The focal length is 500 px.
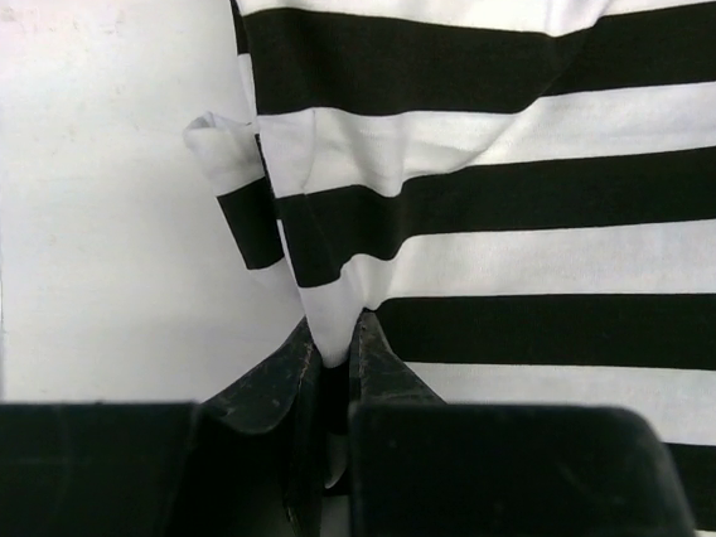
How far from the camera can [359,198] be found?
0.16 metres

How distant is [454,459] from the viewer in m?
0.03

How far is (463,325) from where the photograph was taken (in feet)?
0.53

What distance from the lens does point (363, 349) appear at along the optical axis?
109mm

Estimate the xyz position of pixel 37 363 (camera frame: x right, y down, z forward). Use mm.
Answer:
(-112, 33, 172)

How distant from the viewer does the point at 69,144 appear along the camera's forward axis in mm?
166

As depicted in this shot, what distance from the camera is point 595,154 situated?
158mm

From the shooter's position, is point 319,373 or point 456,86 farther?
point 456,86

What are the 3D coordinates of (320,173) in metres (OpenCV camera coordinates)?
(-0.012, -0.030, 0.155)

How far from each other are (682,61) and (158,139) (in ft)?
0.56

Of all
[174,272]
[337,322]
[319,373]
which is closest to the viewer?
[319,373]

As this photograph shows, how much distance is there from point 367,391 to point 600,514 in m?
0.06

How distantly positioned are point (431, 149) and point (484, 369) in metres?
0.07

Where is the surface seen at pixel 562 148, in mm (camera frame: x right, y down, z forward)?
(66, -39, 157)

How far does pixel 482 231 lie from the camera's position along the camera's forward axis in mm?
162

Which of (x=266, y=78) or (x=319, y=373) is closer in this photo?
(x=319, y=373)

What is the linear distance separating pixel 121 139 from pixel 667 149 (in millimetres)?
178

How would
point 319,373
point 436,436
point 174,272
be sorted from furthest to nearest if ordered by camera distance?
point 174,272 → point 319,373 → point 436,436

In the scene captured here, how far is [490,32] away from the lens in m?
0.15

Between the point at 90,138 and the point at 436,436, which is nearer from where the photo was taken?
the point at 436,436

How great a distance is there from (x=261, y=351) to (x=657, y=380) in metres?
0.13

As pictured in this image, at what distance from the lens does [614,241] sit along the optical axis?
0.16 metres
